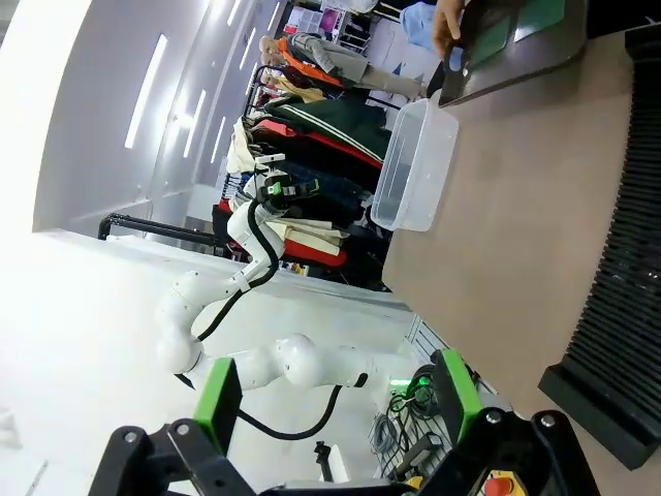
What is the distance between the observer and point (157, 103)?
11.244ft

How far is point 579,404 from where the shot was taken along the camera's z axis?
0.322 m

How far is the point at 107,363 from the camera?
1962 millimetres

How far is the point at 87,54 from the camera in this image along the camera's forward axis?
67.04 inches

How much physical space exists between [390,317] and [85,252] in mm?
1845

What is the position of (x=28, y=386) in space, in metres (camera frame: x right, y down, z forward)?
(-2.157, 0.929, 1.901)

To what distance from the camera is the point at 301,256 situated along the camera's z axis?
2.317m

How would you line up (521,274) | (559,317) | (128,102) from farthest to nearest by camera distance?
(128,102)
(521,274)
(559,317)

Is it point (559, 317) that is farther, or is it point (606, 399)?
point (559, 317)

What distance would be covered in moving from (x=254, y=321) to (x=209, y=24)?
165.18 inches

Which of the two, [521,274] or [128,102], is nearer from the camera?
[521,274]

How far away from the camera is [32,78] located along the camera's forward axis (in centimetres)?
148.3

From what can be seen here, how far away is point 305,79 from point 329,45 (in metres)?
0.574

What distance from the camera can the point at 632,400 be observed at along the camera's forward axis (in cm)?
27.3

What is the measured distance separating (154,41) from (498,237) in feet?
11.028

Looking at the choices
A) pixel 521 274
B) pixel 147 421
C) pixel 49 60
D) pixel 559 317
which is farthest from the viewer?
pixel 147 421

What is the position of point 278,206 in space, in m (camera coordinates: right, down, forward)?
(-0.132, -0.127, 0.926)

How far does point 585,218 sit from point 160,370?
2232 millimetres

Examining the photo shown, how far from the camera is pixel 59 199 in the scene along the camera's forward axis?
1.976 m

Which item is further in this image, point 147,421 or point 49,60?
point 147,421

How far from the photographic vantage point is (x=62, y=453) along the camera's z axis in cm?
206.0

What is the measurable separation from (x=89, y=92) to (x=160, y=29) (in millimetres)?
1218

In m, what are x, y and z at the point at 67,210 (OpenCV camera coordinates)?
(-1.835, -0.324, 2.130)
